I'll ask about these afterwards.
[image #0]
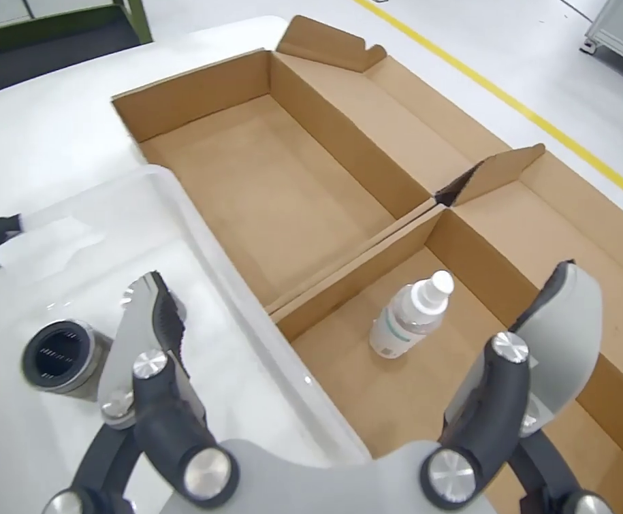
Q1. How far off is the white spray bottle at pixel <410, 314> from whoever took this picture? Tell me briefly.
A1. 22.3 cm, roughly.

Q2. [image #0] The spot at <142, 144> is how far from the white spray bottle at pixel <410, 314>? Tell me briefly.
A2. approx 39.5 cm

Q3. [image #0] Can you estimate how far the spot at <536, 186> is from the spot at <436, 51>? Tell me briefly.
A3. ~173.3 cm

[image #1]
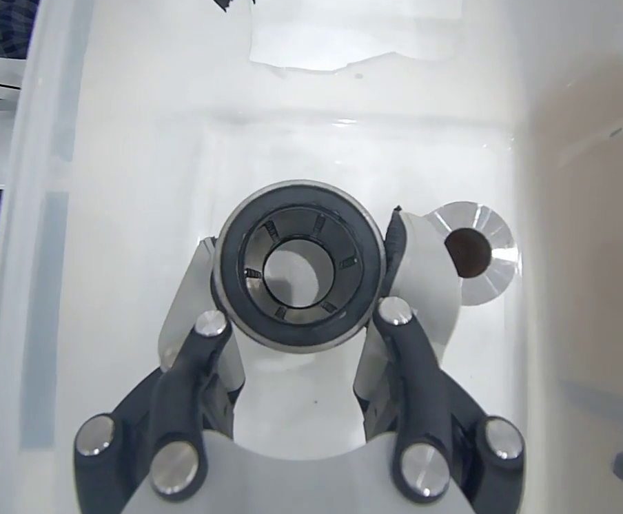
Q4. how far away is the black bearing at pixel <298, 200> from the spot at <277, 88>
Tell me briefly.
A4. approx 7.4 cm

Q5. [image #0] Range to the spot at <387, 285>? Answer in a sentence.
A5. I'd say 34.4 cm.

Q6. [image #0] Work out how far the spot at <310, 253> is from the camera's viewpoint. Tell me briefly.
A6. Maybe 36.0 cm.

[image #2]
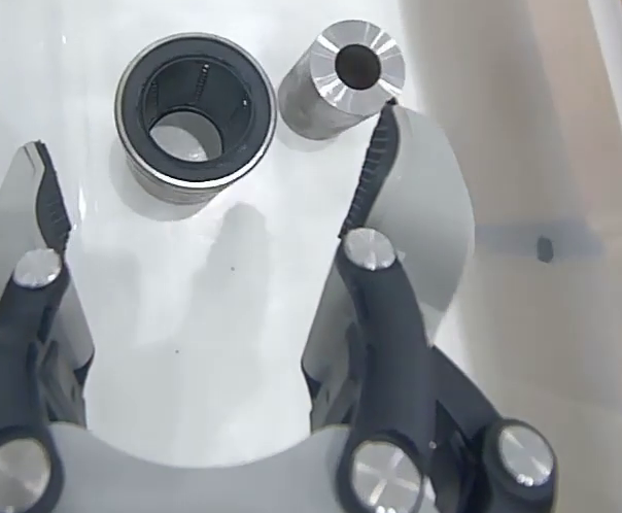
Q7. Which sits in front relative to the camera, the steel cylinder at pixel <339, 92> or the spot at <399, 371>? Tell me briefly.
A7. Should be the spot at <399, 371>.

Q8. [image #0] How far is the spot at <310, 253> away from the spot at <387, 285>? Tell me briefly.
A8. ~9.0 cm

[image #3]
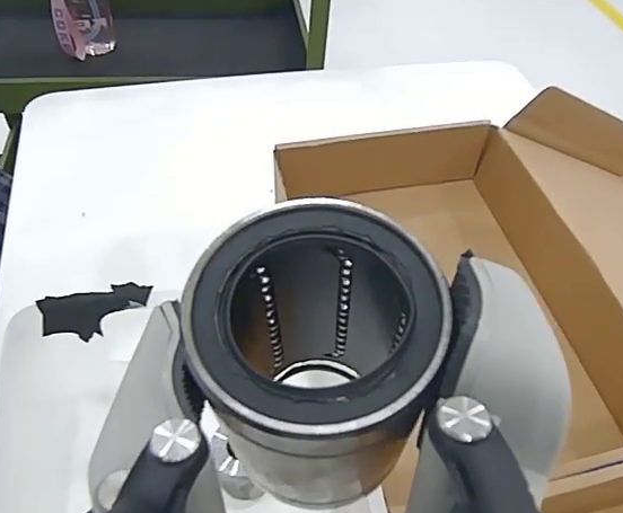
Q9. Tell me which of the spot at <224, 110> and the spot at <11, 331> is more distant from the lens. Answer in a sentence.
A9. The spot at <224, 110> is deeper.

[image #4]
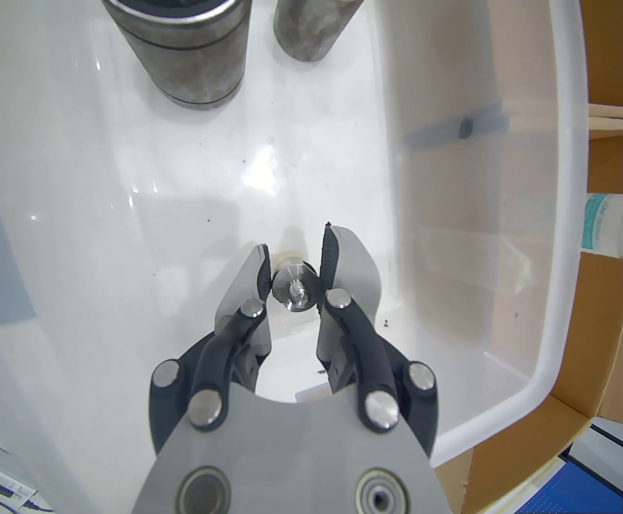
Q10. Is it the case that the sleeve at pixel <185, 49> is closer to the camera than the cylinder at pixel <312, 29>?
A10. Yes.

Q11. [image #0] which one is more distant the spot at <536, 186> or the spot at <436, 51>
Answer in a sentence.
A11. The spot at <436, 51> is the farther one.

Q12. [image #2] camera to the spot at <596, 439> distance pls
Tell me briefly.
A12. About 19.3 cm.

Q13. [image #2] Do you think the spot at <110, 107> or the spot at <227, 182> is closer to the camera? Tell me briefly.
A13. Closer: the spot at <227, 182>

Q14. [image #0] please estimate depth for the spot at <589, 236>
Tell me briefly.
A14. About 38.5 cm.

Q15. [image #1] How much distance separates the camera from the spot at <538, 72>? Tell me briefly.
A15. 13.0 cm from the camera.

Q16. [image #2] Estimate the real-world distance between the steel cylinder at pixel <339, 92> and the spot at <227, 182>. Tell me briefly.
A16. Roughly 5.9 cm.

